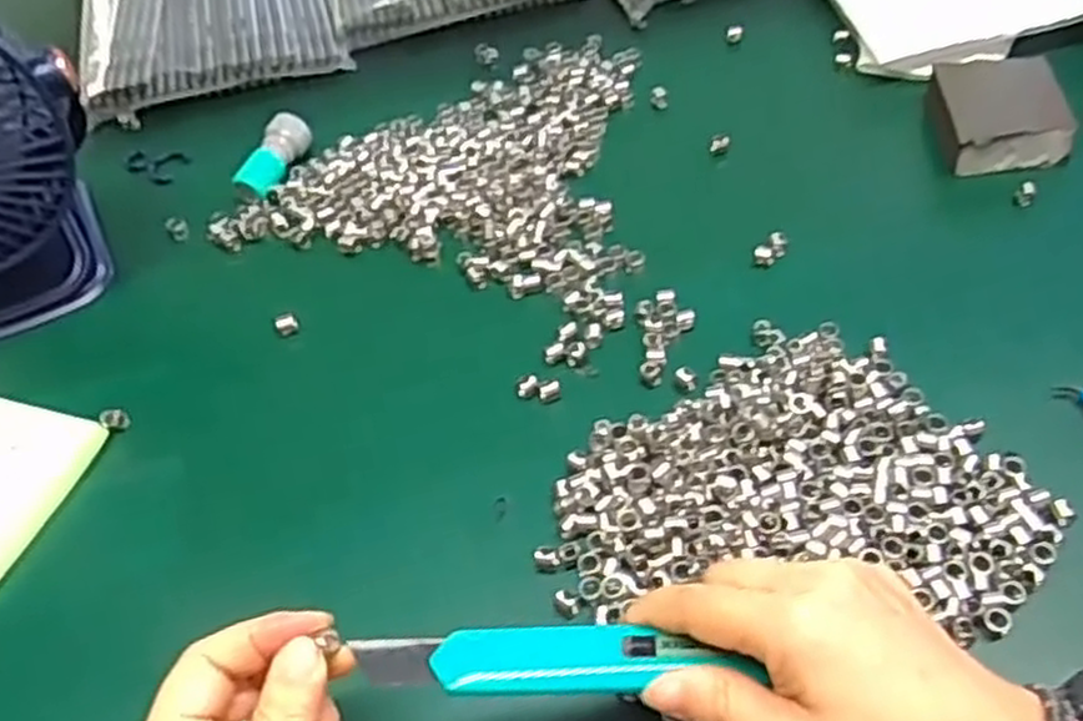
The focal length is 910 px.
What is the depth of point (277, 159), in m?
0.56
